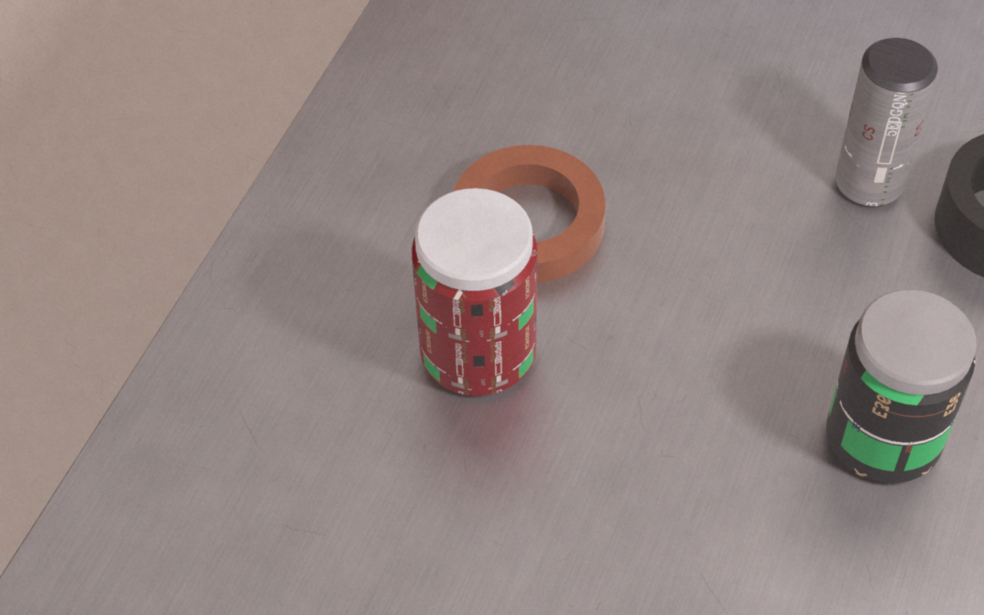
The range from the camera to point column 490, row 300 is 108.1 centimetres.
The range from the camera to the jar at column 901, row 385 is 103.8 centimetres.
The range from the camera to the can at column 885, row 121 is 119.2 centimetres.
The range from the camera to point column 551, row 423 is 116.3 centimetres.
